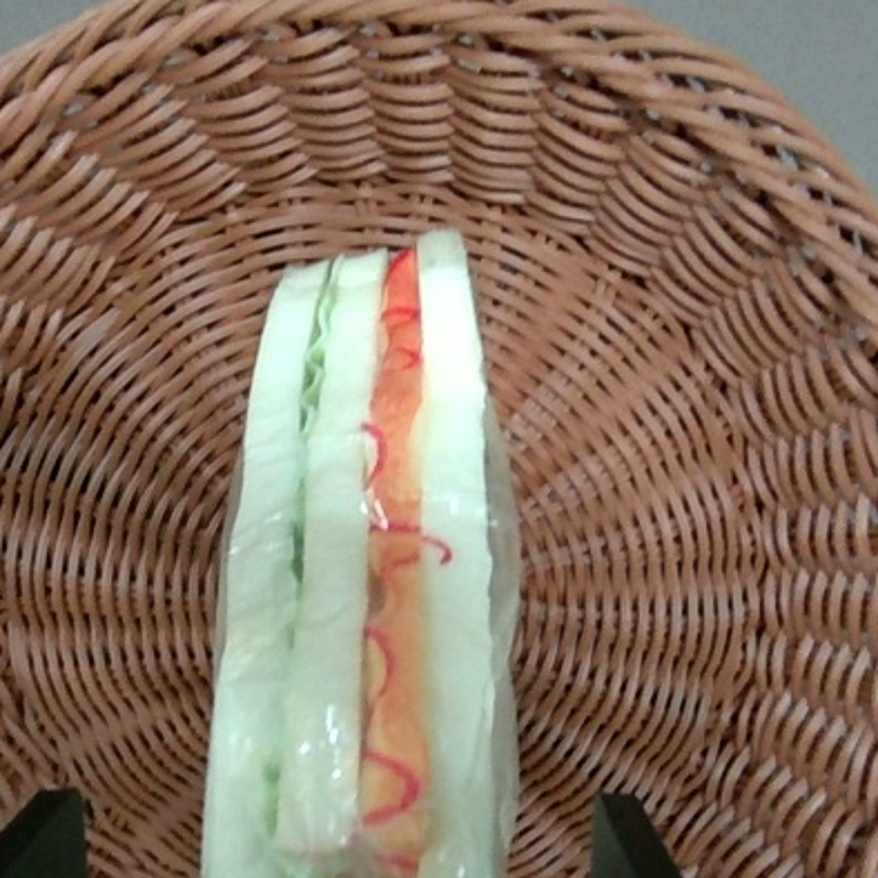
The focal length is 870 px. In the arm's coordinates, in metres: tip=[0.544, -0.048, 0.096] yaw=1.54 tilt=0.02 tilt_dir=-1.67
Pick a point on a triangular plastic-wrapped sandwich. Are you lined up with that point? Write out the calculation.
Triangular plastic-wrapped sandwich: pixel (357, 611)
Spot straight below the gripper: (345, 807)
Offset right in the image ~ 0.005 m
Offset up in the image ~ 0.041 m
Image right, in the arm's axes = (cos(yaw), sin(yaw)) = (cos(1.54), sin(1.54)) = (0.031, 1.000)
Image up, in the arm's axes = (-sin(yaw), cos(yaw)) = (-1.000, 0.031)
Move = offset right * image right + offset up * image up = 0.005 * (0.031, 1.000) + 0.041 * (-1.000, 0.031) = (-0.041, 0.006) m
Target = tip + move = (0.544, -0.048) + (-0.041, 0.006) = (0.503, -0.042) m
Length of the move = sqrt((-0.041)**2 + 0.006**2) = 0.041 m
Lined up (within 0.02 m)? 0.041 >= 0.02, so no
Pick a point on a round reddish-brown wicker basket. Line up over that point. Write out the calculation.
Round reddish-brown wicker basket: pixel (761, 542)
Spot straight below the gripper: (345, 807)
Offset right in the image ~ 0.108 m
Offset up in the image ~ 0.034 m
Image right, in the arm's axes = (cos(yaw), sin(yaw)) = (cos(1.54), sin(1.54)) = (0.031, 1.000)
Image up, in the arm's axes = (-sin(yaw), cos(yaw)) = (-1.000, 0.031)
Move = offset right * image right + offset up * image up = 0.108 * (0.031, 1.000) + 0.034 * (-1.000, 0.031) = (-0.031, 0.109) m
Target = tip + move = (0.544, -0.048) + (-0.031, 0.109) = (0.513, 0.061) m
Length of the move = sqrt((-0.031)**2 + 0.109**2) = 0.113 m
Lined up to begin with (within 0.02 m)? 0.113 >= 0.02, so no
